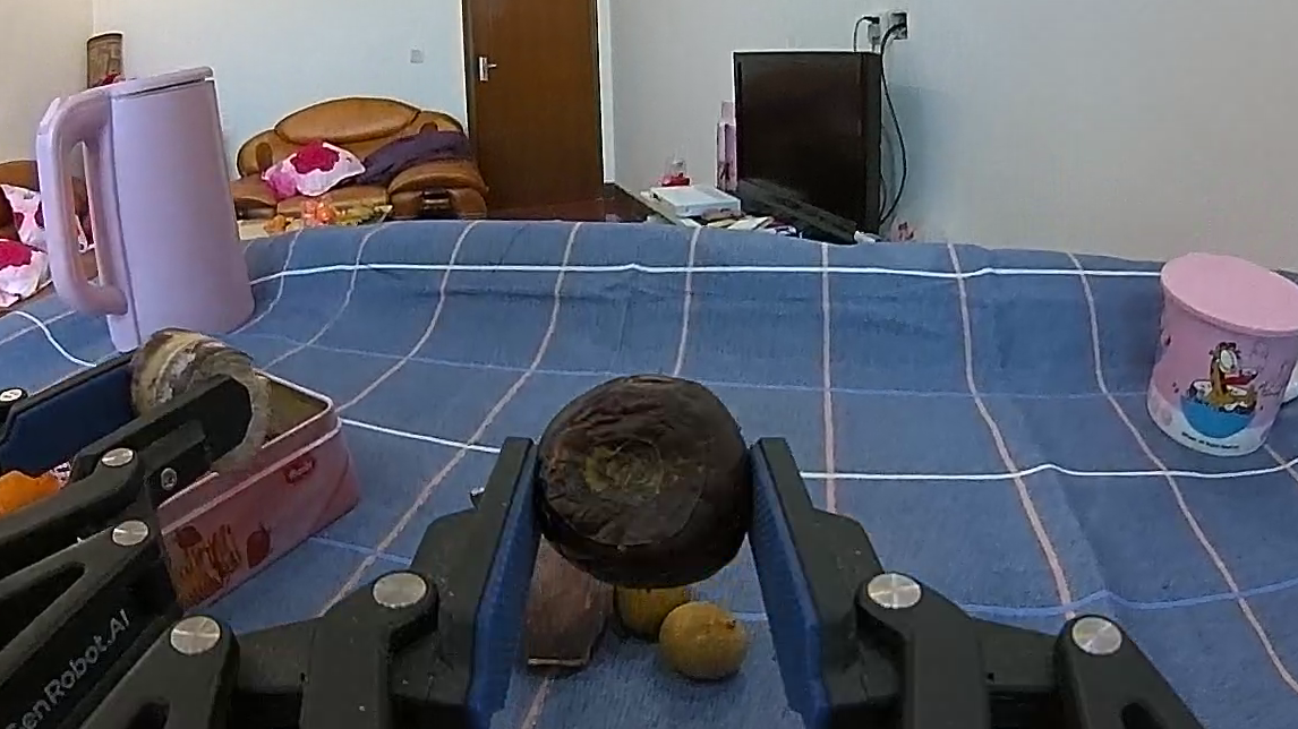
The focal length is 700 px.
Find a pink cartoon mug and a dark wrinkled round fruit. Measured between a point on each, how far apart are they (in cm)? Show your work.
Pink cartoon mug: at (1223, 361), depth ≈ 25.7 cm
Dark wrinkled round fruit: at (641, 476), depth ≈ 10.7 cm
Difference in the image plane ≈ 29.5 cm
Depth difference = 25.7 - 10.7 = 15.0 cm
Straight-line distance = sqrt(difference in the image plane^2 + depth difference^2) = sqrt(29.5^2 + 15.0^2) = 33.1 cm
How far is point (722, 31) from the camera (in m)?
2.666
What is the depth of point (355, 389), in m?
0.398
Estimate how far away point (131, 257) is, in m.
0.429
